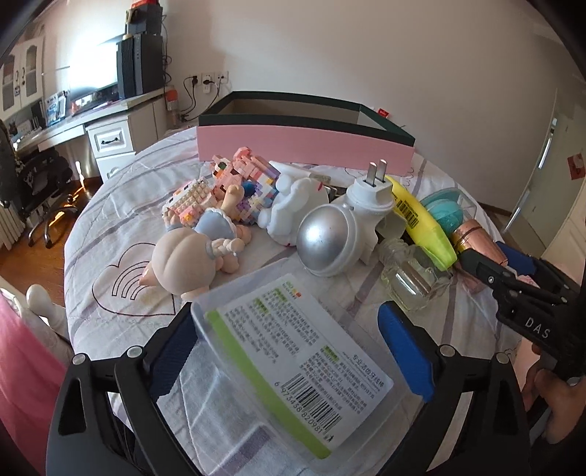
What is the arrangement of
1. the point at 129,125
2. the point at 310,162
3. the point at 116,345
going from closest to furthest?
the point at 116,345, the point at 310,162, the point at 129,125

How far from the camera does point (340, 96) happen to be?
3.994 ft

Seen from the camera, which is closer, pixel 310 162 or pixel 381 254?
pixel 381 254

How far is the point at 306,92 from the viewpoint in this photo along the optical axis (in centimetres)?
119.5

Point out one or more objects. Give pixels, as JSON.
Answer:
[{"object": "clear box", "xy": [293, 366]}]

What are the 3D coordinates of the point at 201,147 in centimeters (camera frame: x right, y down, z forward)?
(-10.6, -11.4, 24.5)

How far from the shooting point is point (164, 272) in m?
0.11

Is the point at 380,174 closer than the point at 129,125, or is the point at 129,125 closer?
the point at 380,174

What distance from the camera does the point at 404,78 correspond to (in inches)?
42.94

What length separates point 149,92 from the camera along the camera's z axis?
871mm

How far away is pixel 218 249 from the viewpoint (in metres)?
0.12

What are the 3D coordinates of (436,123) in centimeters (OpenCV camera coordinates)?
(116.1, -91.4, 130.6)

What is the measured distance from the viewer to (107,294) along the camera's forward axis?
112 mm

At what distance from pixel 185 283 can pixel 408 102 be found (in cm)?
175.3

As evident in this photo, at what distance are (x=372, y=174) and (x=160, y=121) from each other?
1.35 m

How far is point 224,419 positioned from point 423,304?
137 mm

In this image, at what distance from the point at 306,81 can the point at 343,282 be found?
1.43 m

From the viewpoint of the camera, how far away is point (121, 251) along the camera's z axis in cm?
13.8
